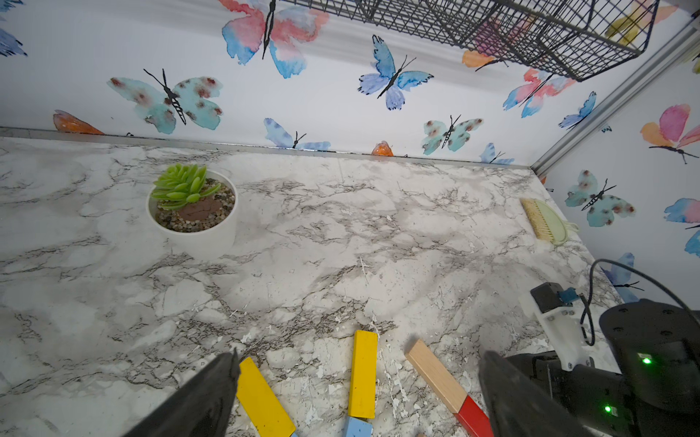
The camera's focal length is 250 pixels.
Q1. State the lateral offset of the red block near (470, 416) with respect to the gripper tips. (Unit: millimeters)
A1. 151 millimeters to the right.

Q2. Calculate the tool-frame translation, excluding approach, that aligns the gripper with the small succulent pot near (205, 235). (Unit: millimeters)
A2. 168 millimeters to the left and 50 millimeters down.

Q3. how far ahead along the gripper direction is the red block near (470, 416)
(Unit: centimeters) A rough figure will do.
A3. 11 centimeters.

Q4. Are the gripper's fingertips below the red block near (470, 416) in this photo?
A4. No.

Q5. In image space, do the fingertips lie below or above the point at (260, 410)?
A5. Above.

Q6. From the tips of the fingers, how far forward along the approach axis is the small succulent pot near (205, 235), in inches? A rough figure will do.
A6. 7 inches.

